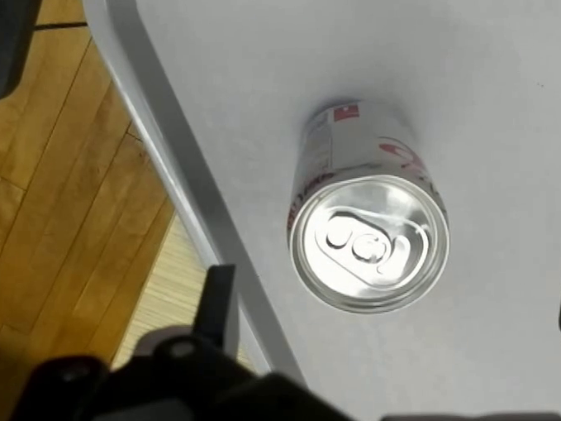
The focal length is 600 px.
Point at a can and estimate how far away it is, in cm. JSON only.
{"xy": [368, 233], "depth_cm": 20.3}
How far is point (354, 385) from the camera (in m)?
0.357
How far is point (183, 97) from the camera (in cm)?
29.8
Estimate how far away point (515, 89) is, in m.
0.283
